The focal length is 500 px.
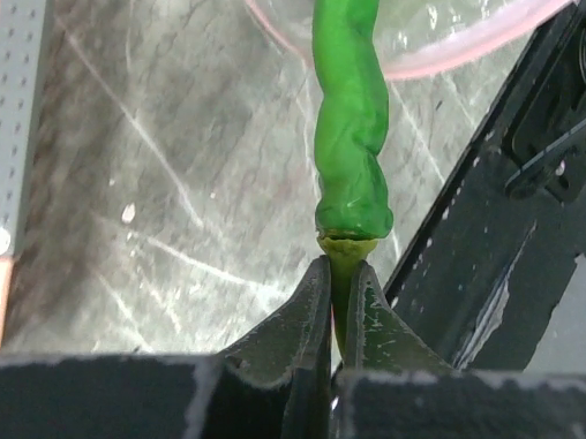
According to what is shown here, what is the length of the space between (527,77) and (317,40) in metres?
0.200

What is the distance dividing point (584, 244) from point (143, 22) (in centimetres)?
30.3

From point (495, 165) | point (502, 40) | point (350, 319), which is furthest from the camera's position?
point (495, 165)

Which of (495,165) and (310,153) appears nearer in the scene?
(310,153)

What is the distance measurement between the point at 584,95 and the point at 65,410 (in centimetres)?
34.8

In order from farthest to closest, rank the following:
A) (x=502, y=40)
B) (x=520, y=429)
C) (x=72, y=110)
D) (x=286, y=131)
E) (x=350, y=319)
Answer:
(x=286, y=131) → (x=72, y=110) → (x=502, y=40) → (x=350, y=319) → (x=520, y=429)

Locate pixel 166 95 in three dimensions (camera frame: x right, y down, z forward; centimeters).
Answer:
(-5.7, -5.8, 24.1)

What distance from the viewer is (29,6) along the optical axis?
149mm

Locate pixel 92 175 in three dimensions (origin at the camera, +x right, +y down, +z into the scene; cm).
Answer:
(-8.7, -1.9, 23.4)

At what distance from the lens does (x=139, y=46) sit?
23.6 centimetres

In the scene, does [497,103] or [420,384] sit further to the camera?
[497,103]

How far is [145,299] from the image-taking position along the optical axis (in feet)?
0.803

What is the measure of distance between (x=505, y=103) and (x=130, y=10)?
8.51 inches

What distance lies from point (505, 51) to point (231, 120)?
179mm

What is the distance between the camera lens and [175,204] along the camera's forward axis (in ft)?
0.805

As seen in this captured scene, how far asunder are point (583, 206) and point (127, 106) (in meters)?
0.290

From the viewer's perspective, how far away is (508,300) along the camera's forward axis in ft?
1.002

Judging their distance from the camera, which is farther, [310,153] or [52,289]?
[310,153]

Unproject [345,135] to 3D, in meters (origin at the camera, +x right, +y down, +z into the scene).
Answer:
(0.016, -0.025, 0.147)

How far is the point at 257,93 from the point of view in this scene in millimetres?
253

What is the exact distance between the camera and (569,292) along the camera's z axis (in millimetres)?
322

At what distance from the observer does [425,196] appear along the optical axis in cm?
28.6

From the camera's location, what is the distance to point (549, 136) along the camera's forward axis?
301 millimetres
